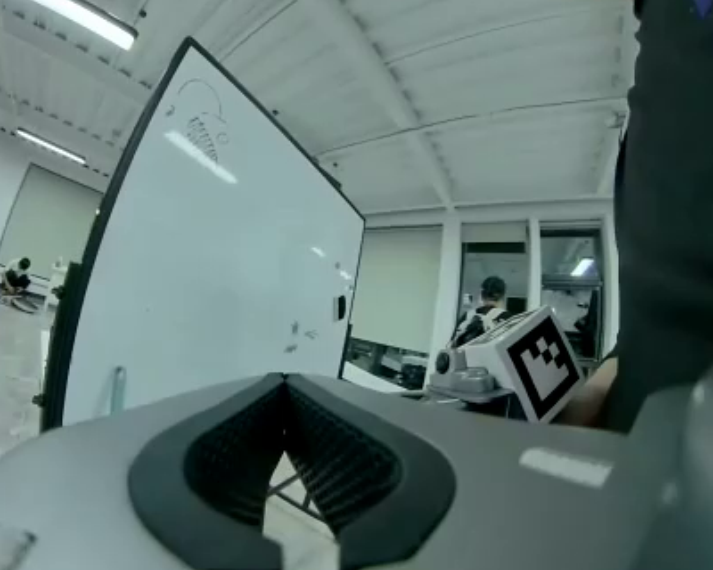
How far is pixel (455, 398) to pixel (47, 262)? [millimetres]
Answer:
It's about 5934 millimetres.
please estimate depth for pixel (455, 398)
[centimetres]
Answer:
Its depth is about 19.1 centimetres.
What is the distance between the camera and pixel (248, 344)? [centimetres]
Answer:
Close to 71.9 centimetres.
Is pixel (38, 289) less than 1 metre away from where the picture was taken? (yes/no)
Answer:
no
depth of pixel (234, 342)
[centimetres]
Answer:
The depth is 66.3 centimetres.
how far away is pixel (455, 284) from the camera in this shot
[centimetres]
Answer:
Roughly 325.5 centimetres.
